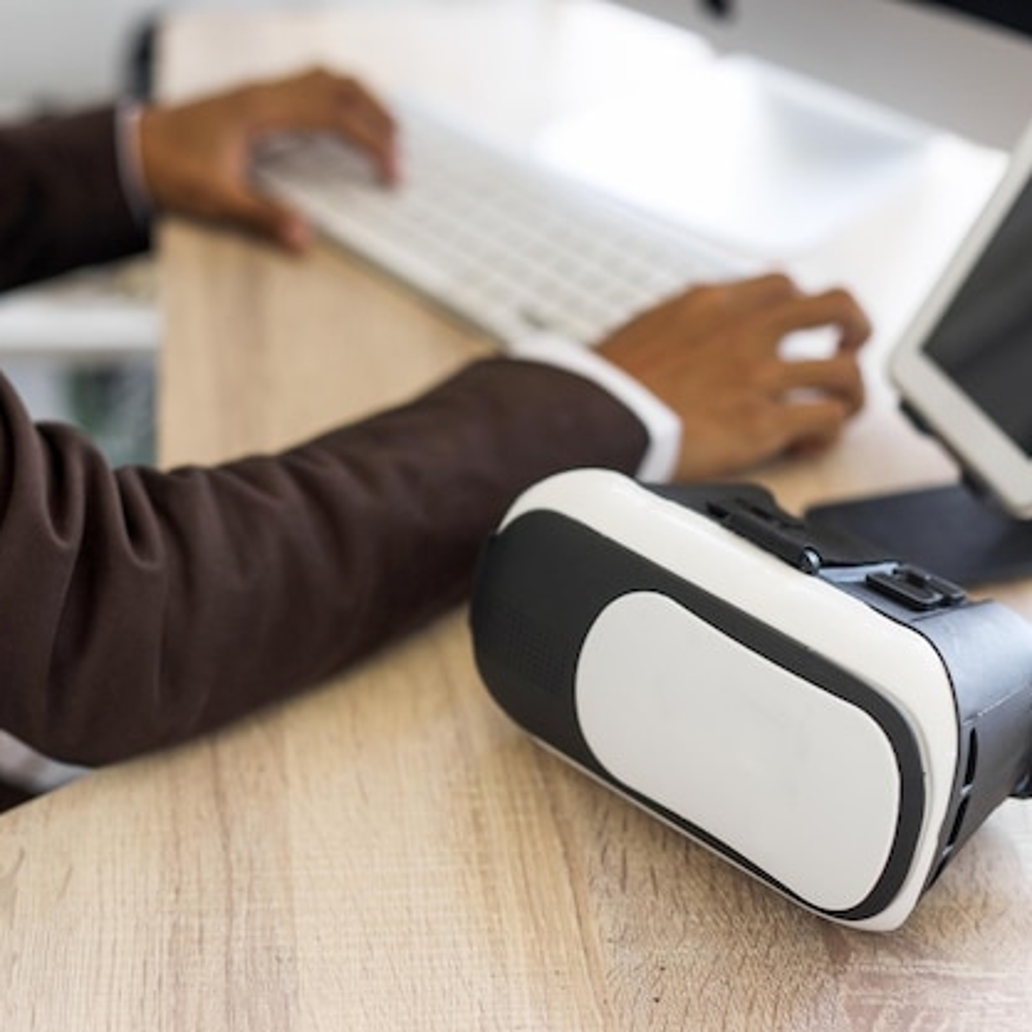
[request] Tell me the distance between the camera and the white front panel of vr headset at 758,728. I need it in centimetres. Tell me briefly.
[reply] 83.5 cm from the camera.
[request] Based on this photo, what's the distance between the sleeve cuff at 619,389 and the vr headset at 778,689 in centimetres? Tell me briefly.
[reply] roughly 22.2 cm
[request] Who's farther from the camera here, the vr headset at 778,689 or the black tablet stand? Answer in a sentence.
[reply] The black tablet stand is the more distant one.
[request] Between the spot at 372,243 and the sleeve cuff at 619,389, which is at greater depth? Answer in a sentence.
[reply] The spot at 372,243 is the farther one.
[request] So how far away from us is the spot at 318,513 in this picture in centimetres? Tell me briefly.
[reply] Depth: 96.4 cm.
